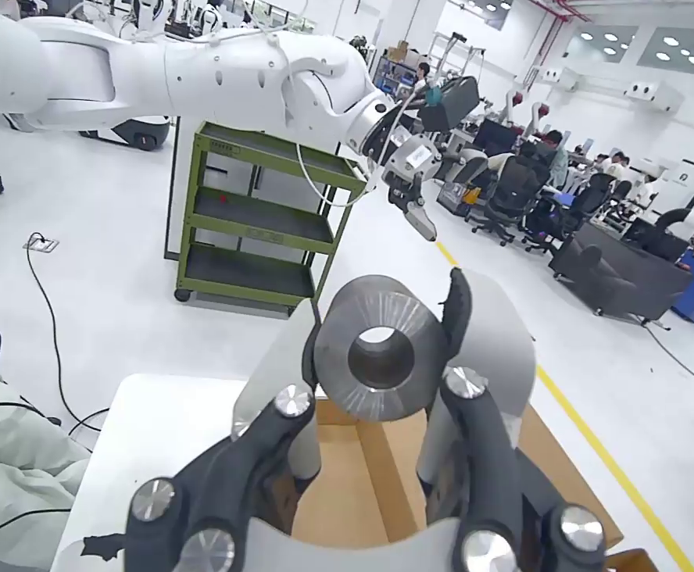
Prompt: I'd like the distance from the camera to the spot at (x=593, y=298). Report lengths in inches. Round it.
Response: 116in.

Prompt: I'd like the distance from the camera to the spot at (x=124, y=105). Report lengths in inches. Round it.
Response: 17in.

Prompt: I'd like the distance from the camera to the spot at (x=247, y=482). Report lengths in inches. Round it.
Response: 3in.

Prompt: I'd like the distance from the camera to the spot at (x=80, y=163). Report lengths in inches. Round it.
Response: 100in.

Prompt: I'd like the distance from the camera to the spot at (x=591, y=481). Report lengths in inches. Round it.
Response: 60in.

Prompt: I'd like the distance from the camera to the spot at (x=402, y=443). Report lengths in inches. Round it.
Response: 23in.

